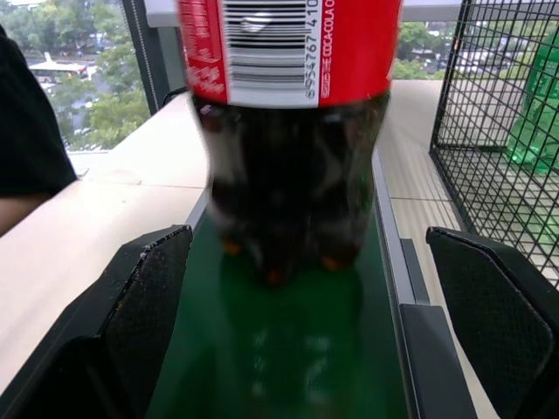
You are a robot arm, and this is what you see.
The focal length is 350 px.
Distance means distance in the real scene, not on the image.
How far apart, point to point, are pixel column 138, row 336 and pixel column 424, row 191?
29 cm

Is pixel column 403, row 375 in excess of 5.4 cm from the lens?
yes

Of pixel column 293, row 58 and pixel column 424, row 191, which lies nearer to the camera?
pixel column 293, row 58

